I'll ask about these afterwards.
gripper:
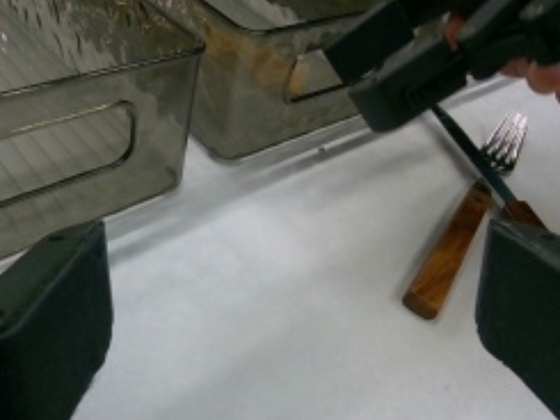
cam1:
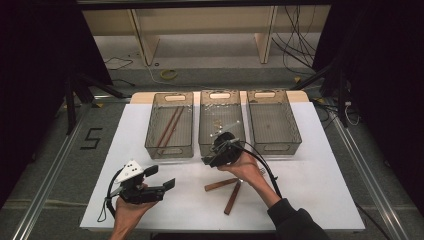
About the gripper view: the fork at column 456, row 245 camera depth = 25.0 centimeters
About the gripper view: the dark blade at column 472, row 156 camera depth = 31.8 centimeters
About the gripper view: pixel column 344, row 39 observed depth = 23.9 centimeters
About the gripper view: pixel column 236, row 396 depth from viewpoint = 17.7 centimeters
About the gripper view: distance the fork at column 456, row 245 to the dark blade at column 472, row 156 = 9.2 centimeters
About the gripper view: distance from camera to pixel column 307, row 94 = 28.0 centimeters
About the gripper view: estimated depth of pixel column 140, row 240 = 21.7 centimeters
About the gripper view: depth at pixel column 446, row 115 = 34.6 centimeters
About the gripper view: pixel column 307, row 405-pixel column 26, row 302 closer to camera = pixel column 26, row 302
